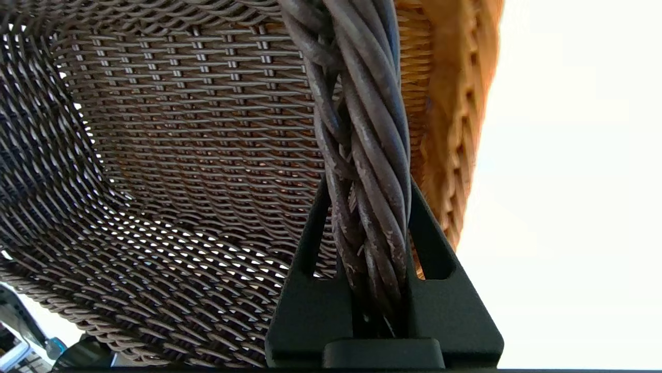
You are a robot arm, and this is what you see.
Which of the surface at (166, 106) and the surface at (523, 242) is the camera farther from?
Answer: the surface at (523, 242)
The surface at (289, 189) — depth (cm)? Roughly is fine.
Answer: ~25 centimetres
Estimate depth: the surface at (199, 117). Report lengths in cm. Roughly is fine.
Answer: ~25 centimetres
